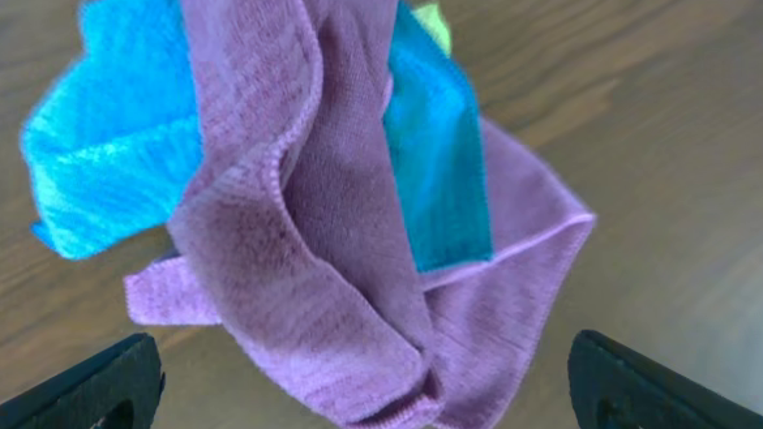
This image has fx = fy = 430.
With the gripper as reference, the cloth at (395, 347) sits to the right.
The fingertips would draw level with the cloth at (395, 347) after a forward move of 0.073 m.
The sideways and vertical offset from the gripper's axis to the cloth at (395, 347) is 0.016 m to the right and 0.061 m down.
